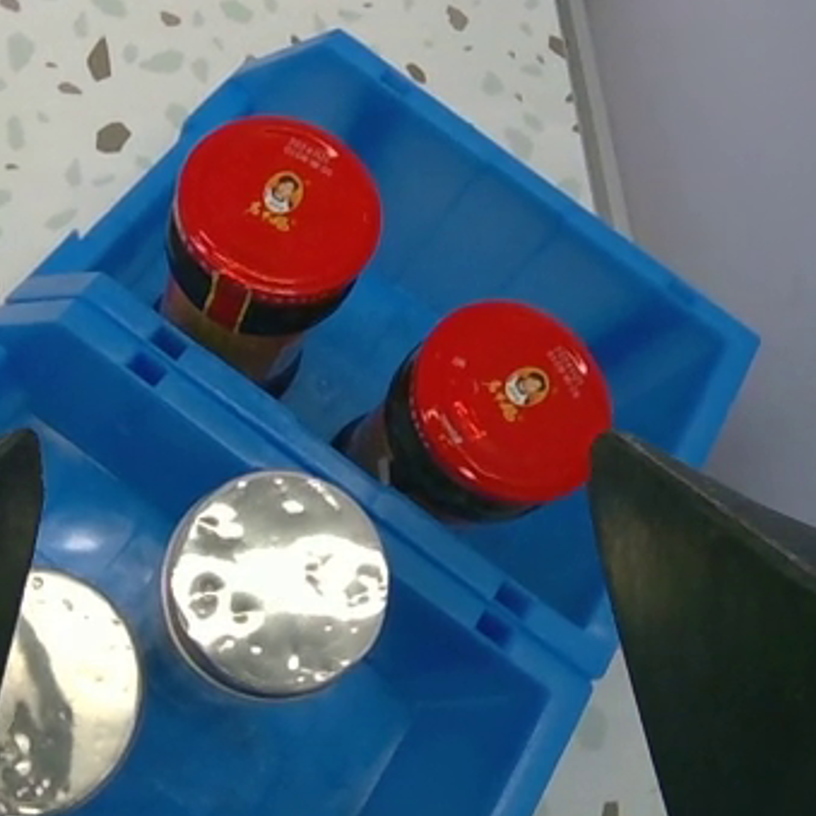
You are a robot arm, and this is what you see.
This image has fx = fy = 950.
Looking at the red cap @ (509, 393) and the blue divided bin @ (391, 785), the one further back is the blue divided bin.
A grasp on the silver-capped jar @ (273, 562) requires a jaw opening of about 5.7 cm.
Measured in 3D, the distance from the blue divided bin @ (391, 785) to the red cap @ (509, 393) is 16.7 cm.
From where the picture was taken, the silver-capped jar @ (273, 562) is about 24.1 cm away.
